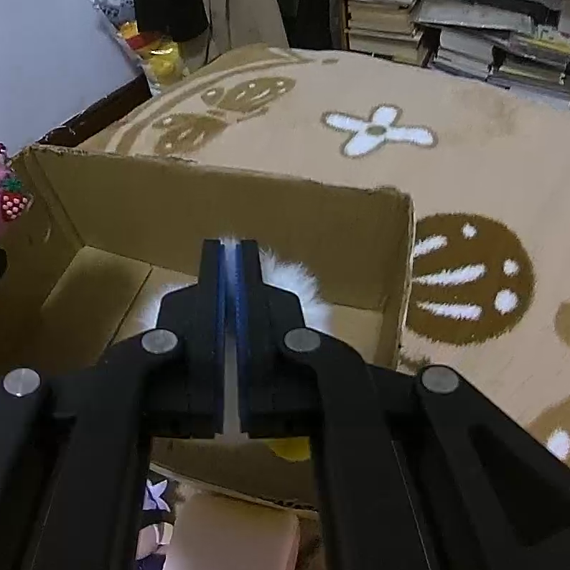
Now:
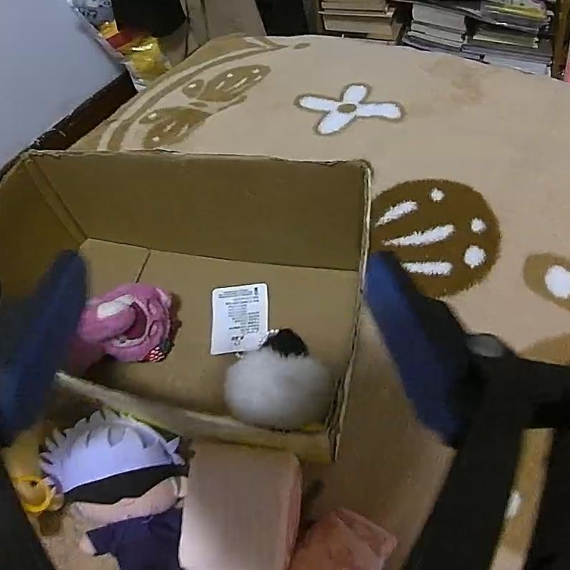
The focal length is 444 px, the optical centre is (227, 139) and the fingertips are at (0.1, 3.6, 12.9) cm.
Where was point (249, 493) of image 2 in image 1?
[241, 552]
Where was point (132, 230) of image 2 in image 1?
[135, 241]
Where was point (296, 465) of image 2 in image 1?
[295, 526]
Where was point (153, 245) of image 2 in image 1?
[156, 261]
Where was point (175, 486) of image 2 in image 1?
[157, 533]
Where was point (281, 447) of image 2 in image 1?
[281, 508]
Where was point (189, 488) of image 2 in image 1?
[174, 538]
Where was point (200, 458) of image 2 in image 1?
[188, 508]
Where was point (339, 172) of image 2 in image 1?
[379, 201]
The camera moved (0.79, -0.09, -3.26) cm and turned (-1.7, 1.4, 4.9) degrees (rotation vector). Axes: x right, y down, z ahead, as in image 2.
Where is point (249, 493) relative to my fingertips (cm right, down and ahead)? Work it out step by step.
Same point in image 1: (241, 552)
Lens distortion: too large to triangulate
Estimated depth ≈ 16.0 cm
Right of the camera ≈ 1.0 cm
Down from the camera ≈ 16.7 cm
Offset = (right, down, depth) - fingertips = (1.0, 16.7, 16.0) - (0.1, 3.6, 12.9) = (0.9, 13.1, 3.1) cm
Between the fingers? no
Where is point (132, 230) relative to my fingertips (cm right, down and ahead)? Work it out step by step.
Same point in image 1: (135, 241)
Lens distortion: small
With the camera's turn undone = (135, 241) rotated by (1.7, -1.4, -4.9) degrees = (133, 236)
Shift in y = 236 - 230 = 6 px, too small to triangulate
Estimated depth ≈ 34.3 cm
Right of the camera ≈ -7.6 cm
Down from the camera ≈ 7.2 cm
Offset = (right, down, depth) - fingertips = (-7.6, 7.2, 34.3) - (0.1, 3.6, 12.9) = (-7.7, 3.6, 21.4) cm
Between the fingers? no
